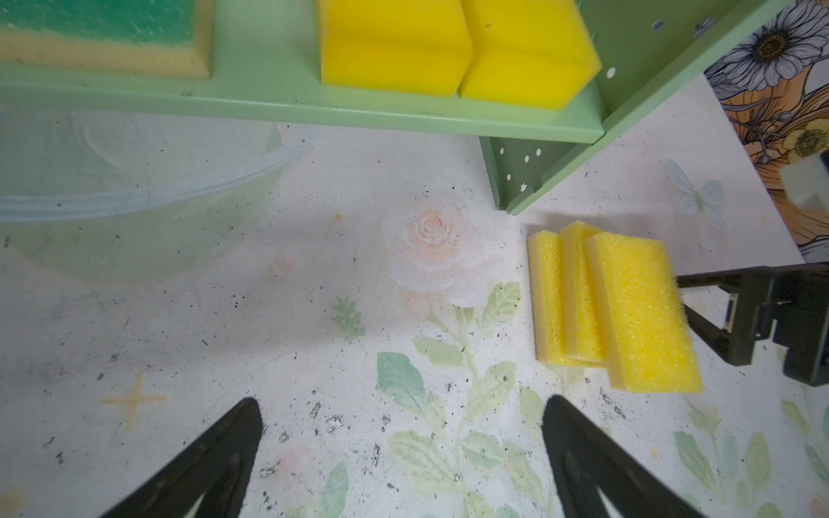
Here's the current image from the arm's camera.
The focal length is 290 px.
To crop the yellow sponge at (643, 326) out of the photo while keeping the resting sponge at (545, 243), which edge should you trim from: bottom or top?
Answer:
Bottom.
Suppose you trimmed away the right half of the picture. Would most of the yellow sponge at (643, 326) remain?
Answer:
No.
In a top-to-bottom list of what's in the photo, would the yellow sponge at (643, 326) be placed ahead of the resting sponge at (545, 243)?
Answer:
No.
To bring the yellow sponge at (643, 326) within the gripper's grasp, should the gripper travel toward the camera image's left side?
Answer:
No.
